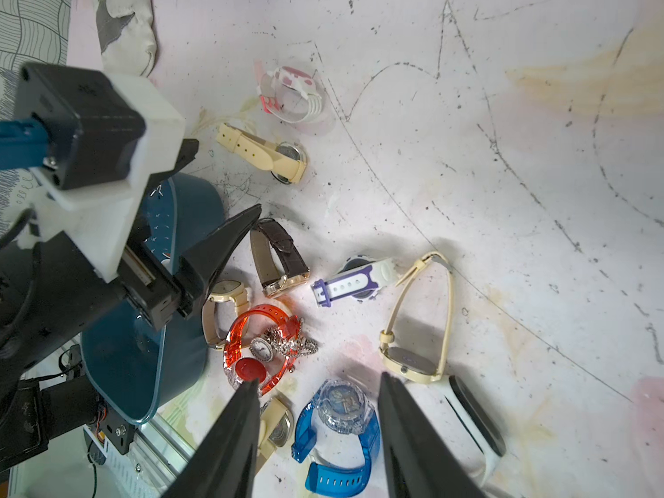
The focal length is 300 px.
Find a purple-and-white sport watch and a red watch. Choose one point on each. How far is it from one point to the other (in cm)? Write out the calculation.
Purple-and-white sport watch: pixel (366, 275), depth ≈ 20.1 cm
Red watch: pixel (245, 369), depth ≈ 26.9 cm
Offset across the image ≈ 13.3 cm
Depth offset = 26.9 - 20.1 = 6.8 cm
Total distance = √(offset across the image² + depth offset²) = √(13.3² + 6.8²) = 14.9 cm
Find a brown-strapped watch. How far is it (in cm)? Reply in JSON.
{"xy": [268, 235], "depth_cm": 24.8}
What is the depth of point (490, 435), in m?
0.177
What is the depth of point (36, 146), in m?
0.100
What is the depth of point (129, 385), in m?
0.339
